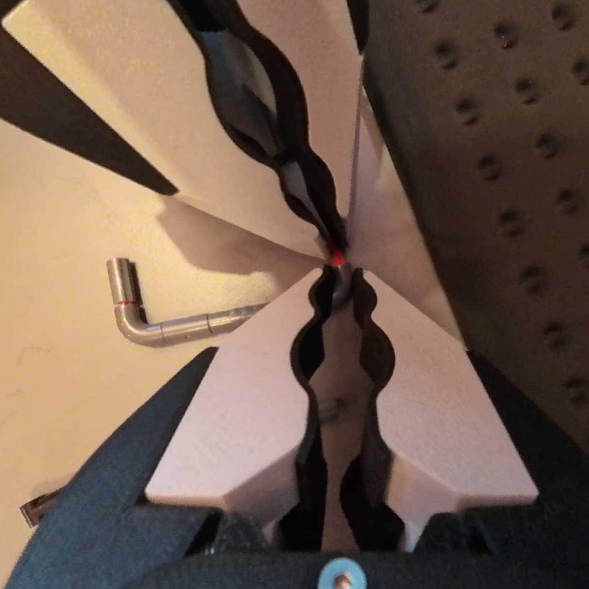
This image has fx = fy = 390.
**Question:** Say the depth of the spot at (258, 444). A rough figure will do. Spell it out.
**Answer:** seventy-one millimetres

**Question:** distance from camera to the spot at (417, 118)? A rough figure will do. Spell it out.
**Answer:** one hundred forty millimetres

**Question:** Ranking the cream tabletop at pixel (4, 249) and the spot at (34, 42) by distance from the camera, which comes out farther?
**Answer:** the cream tabletop at pixel (4, 249)

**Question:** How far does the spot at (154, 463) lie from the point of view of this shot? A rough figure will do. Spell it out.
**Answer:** seventy-one millimetres

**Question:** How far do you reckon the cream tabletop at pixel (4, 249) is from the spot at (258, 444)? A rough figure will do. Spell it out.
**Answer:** one hundred thirty-six millimetres

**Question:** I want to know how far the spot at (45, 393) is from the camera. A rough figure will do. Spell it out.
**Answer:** one hundred fifty-four millimetres

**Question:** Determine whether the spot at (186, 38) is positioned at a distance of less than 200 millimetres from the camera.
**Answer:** yes

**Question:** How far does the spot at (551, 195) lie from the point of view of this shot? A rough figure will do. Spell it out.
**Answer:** one hundred thirty-three millimetres

